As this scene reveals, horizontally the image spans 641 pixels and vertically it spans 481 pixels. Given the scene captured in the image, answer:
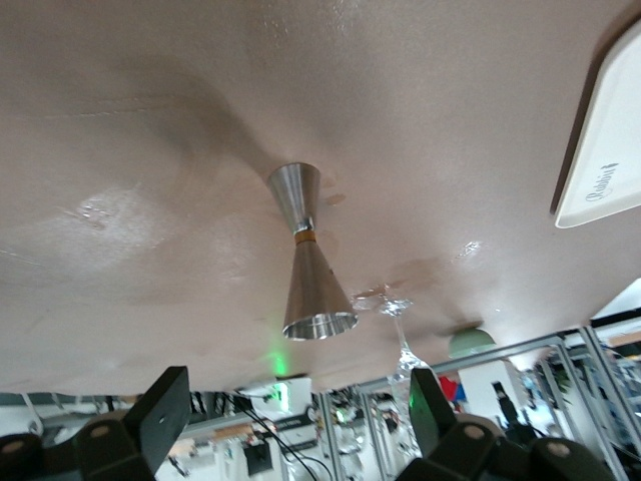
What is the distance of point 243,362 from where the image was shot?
870 millimetres

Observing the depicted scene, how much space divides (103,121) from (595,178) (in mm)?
431

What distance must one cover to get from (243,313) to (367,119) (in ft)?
1.239

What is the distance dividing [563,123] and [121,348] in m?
0.623

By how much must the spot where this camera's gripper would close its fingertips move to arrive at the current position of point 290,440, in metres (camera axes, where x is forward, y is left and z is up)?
(0.972, 0.086, -0.513)

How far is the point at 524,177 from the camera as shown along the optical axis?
0.363 meters

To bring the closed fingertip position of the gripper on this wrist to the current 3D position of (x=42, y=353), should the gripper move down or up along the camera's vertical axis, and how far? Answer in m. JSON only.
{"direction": "down", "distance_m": 0.088}

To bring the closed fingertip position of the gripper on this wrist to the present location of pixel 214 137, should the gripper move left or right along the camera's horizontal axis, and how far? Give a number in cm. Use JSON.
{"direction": "left", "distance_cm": 5.7}

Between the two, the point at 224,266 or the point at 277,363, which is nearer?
the point at 224,266

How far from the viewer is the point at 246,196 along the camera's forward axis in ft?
0.987

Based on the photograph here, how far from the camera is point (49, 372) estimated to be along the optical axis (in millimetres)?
622

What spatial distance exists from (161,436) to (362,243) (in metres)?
0.315

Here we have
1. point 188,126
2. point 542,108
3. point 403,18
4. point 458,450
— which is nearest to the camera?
point 458,450

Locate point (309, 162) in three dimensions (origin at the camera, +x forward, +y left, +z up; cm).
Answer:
(27.9, 1.0, 5.9)

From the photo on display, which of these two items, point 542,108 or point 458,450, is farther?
point 542,108

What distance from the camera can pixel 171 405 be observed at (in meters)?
0.135

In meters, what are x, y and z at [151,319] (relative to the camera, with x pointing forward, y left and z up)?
(0.501, 0.223, -0.096)

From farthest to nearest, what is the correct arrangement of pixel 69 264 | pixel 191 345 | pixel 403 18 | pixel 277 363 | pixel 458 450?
pixel 277 363, pixel 191 345, pixel 69 264, pixel 403 18, pixel 458 450

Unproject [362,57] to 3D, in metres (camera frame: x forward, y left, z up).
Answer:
(0.207, -0.021, 0.100)

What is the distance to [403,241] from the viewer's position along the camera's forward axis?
1.435 ft

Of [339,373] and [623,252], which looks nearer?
[623,252]

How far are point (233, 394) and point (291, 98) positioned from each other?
1.233 m

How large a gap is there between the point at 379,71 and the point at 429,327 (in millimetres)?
802

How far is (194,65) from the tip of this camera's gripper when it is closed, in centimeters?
16.3

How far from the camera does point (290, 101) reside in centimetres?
22.5

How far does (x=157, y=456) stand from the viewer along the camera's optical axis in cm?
12.4

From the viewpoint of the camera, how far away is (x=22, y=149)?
21.6cm
